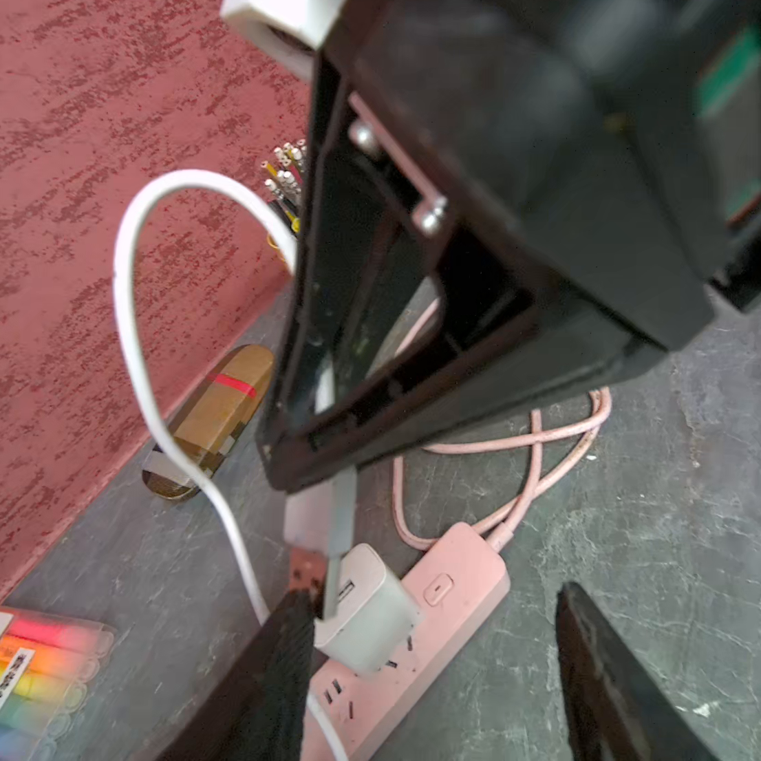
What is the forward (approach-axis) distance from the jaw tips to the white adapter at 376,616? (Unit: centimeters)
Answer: 8.6 centimeters
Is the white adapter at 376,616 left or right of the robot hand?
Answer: left
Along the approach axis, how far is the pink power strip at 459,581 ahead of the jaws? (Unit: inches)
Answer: 4.8 inches
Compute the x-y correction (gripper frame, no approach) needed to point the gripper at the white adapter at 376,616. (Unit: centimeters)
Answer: left 2.8 centimeters, then down 12.8 centimeters
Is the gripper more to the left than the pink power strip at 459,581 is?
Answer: yes
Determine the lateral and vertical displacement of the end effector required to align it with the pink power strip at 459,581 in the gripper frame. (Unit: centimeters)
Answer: right 1.5 centimeters, then down 15.2 centimeters
